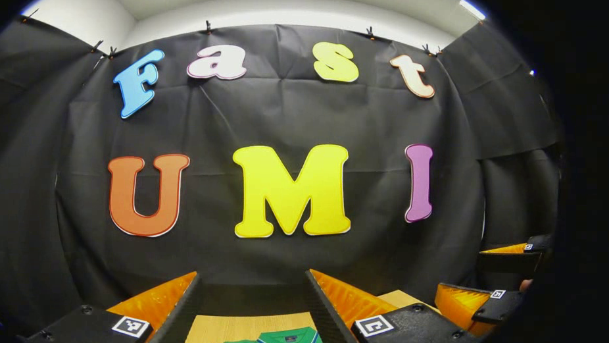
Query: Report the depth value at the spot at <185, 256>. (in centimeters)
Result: 48.0 centimeters
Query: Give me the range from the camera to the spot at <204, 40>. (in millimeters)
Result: 573 millimeters
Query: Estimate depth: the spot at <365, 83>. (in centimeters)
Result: 66.6 centimeters
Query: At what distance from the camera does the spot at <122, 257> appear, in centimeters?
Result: 41.8 centimeters
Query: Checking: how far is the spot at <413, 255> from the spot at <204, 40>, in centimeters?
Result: 112.9 centimeters
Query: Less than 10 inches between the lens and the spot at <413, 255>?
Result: no
